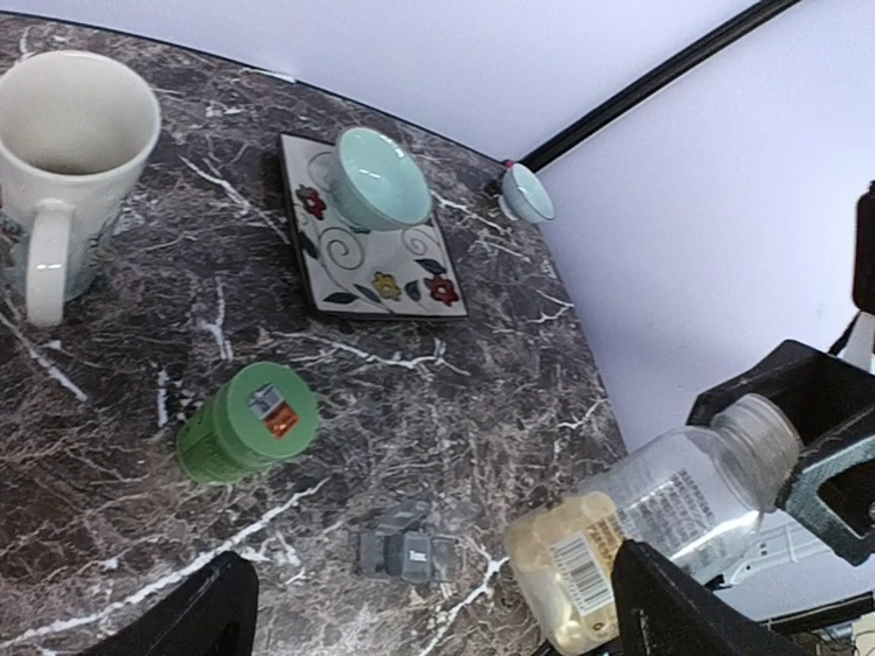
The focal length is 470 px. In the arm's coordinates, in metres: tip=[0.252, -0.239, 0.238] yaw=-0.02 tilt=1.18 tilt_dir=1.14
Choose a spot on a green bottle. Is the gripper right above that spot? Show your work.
Green bottle: pixel (260, 422)
Where the gripper would land: (176, 575)
Gap right in the picture ≈ 0.002 m
Gap up in the picture ≈ 0.075 m
Picture right, in the arm's axes = (cos(yaw), sin(yaw)) = (cos(-0.02), sin(-0.02)) = (1.000, -0.020)
Picture up, in the arm's axes = (-sin(yaw), cos(yaw)) = (0.020, 1.000)
Move = gap right · picture right + gap up · picture up = 0.002 · (1.000, -0.020) + 0.075 · (0.020, 1.000) = (0.004, 0.075) m
Target = tip + move = (0.252, -0.239) + (0.004, 0.075) = (0.256, -0.164) m
Length of the move = √(0.004² + 0.075²) = 0.075 m
Lined up (within 0.02 m)? 0.075 ≥ 0.02, so no
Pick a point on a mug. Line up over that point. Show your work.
Mug: pixel (79, 116)
Where the gripper would land: (176, 575)
Gap right in the picture ≈ -0.153 m
Gap up in the picture ≈ 0.205 m
Picture right, in the arm's axes = (cos(yaw), sin(yaw)) = (cos(-0.02), sin(-0.02)) = (1.000, -0.020)
Picture up, in the arm's axes = (-sin(yaw), cos(yaw)) = (0.020, 1.000)
Move = gap right · picture right + gap up · picture up = -0.153 · (1.000, -0.020) + 0.205 · (0.020, 1.000) = (-0.149, 0.208) m
Target = tip + move = (0.252, -0.239) + (-0.149, 0.208) = (0.103, -0.031) m
Length of the move = √((-0.149)² + 0.208²) = 0.256 m
Lined up already (within 0.02 m)? 0.256 ≥ 0.02, so no
